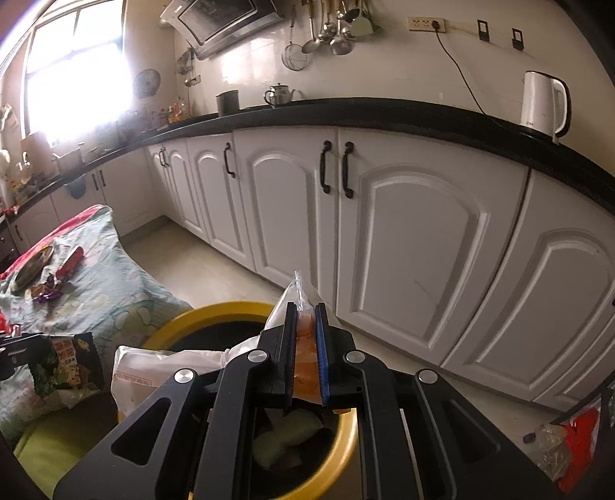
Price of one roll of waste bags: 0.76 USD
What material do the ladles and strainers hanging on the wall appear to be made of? Metal
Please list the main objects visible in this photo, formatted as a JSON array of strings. ["white cabinets", "dark countertop", "electric kettle", "hanging utensils", "range hood", "window", "wall outlet", "table with patterned cloth", "round container with yellow rim", "plastic bag", "black gripper"]
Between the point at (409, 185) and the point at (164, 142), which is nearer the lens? Checking the point at (164, 142) against the point at (409, 185), the one with less depth is the point at (409, 185).
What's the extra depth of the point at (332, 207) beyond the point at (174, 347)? With the point at (174, 347) set to zero depth, the point at (332, 207) sits at 306 millimeters.
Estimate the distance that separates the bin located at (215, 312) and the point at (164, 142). Measured point to point, the bin located at (215, 312) and the point at (164, 142) are 1254 millimeters apart.
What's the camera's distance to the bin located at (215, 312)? The bin located at (215, 312) lies at roughly 293 millimeters from the camera.
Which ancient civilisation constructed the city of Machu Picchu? Machu Picchu was constructed by the Inca civilisation.
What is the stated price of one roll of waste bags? 0.76 USD
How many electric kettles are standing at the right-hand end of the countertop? One
